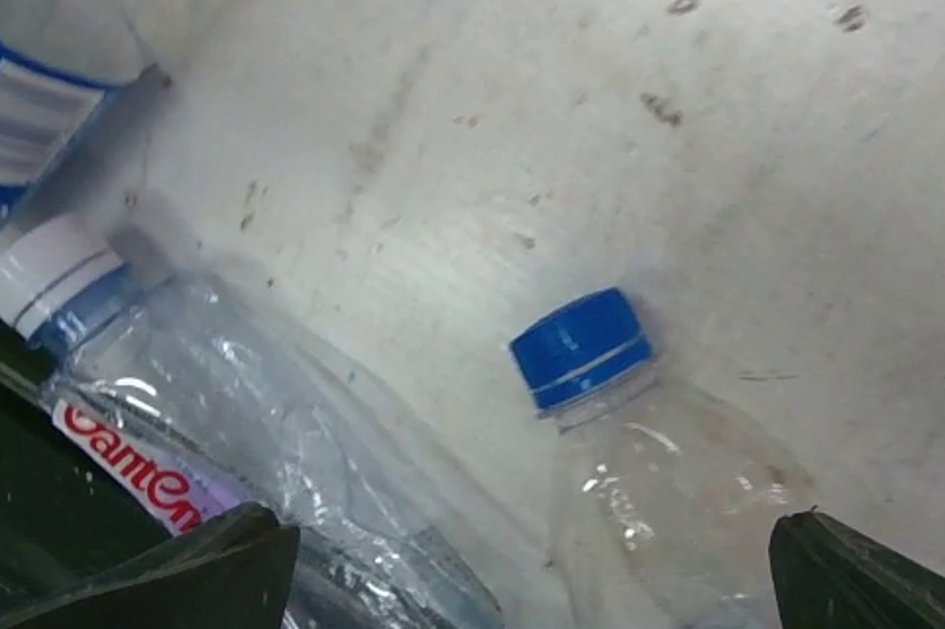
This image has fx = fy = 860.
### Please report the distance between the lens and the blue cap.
Somewhere near 18.9 cm.

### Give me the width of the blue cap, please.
Close to 1.9 cm.

